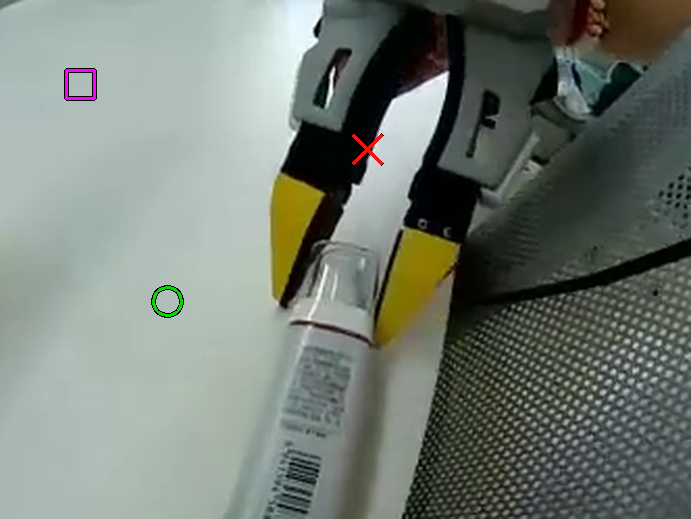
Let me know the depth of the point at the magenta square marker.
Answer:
Somewhere near 0.322 m.
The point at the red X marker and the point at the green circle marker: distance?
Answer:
Roughly 0.100 m.
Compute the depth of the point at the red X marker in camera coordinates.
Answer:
I'd estimate 0.171 m.
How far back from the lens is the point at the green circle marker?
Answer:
About 0.166 m.
